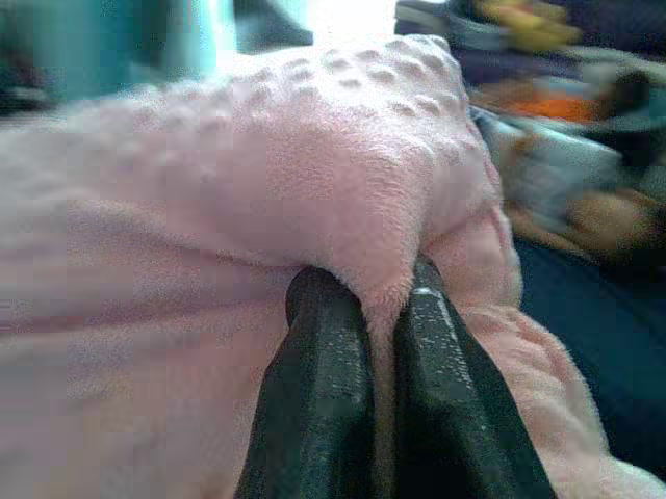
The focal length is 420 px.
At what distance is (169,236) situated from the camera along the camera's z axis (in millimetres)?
103

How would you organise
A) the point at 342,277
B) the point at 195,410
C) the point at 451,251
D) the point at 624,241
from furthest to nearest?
the point at 624,241
the point at 451,251
the point at 195,410
the point at 342,277

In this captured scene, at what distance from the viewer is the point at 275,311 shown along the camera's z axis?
0.104m

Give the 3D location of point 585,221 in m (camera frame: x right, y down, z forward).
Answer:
(0.506, -0.054, 0.842)

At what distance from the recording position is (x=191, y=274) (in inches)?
4.03

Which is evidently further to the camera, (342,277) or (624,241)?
(624,241)

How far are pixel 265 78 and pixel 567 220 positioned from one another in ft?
2.969

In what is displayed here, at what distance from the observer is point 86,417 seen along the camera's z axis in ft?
0.311

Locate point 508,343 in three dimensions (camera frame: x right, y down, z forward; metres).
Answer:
(0.045, 0.024, 0.107)

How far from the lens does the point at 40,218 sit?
110 mm

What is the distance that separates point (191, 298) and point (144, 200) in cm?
2.9

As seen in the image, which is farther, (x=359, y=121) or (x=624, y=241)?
(x=624, y=241)

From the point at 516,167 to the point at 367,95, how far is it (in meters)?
0.895

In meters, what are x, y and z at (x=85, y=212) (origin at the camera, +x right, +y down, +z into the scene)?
(-0.063, -0.009, 0.108)

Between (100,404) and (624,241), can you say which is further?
(624,241)

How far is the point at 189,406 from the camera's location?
0.312ft

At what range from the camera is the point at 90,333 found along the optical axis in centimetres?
10.1

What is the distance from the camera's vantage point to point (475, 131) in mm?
128

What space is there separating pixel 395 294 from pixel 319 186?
2.7 centimetres

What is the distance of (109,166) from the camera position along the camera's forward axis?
4.58 inches

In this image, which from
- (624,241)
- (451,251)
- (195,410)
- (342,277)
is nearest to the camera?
(342,277)

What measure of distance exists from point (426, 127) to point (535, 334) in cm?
6.2

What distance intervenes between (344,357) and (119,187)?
8.3cm
